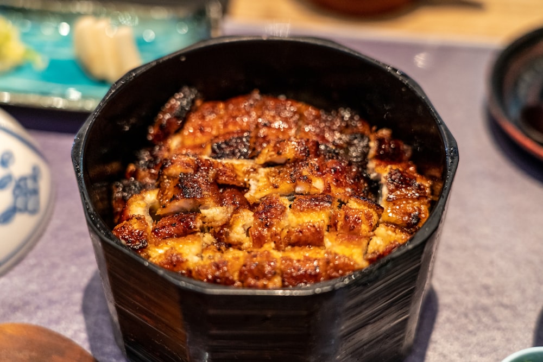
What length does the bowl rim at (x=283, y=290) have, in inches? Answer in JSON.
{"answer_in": 5.6}
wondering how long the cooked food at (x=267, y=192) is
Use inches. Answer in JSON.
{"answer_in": 5.4}
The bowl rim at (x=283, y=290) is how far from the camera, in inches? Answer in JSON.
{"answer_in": 10.9}
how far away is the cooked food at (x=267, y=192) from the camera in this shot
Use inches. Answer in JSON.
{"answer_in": 13.3}
